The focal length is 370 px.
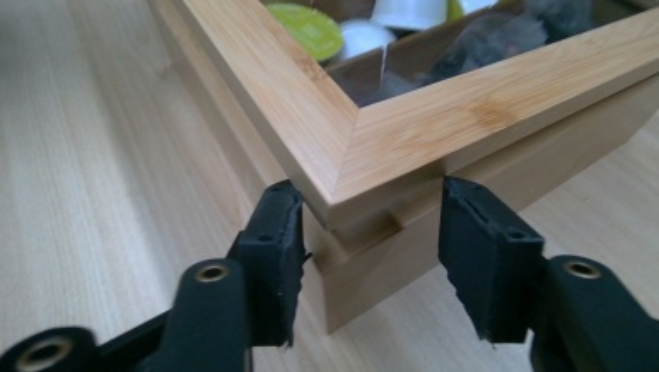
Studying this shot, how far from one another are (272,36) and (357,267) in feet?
0.27

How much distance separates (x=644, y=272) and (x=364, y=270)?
165mm

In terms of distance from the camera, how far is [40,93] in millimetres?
263

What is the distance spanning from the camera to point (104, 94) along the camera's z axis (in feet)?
0.86

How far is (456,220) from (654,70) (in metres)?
0.13

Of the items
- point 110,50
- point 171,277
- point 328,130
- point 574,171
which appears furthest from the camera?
point 110,50

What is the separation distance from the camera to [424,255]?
159 mm

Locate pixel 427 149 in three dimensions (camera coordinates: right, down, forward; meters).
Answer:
(0.024, -0.009, 0.090)

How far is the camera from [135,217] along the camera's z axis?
206 millimetres

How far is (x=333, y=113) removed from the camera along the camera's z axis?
9.6cm

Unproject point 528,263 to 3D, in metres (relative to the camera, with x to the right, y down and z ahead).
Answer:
(0.038, 0.015, 0.069)

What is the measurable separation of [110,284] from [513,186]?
195 mm

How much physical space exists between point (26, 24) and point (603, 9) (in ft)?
1.38

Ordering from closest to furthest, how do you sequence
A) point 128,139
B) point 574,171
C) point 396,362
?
1. point 396,362
2. point 574,171
3. point 128,139

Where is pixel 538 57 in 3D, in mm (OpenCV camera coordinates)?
(73, -45, 126)

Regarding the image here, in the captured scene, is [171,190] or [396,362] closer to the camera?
[396,362]

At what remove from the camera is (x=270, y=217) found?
3.18 inches

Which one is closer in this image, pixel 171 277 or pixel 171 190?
pixel 171 277

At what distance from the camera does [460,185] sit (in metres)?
0.09

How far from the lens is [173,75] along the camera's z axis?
0.27 meters

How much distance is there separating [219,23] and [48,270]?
15.4 centimetres

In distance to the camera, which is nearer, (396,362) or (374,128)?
(374,128)

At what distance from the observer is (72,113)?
0.25 meters
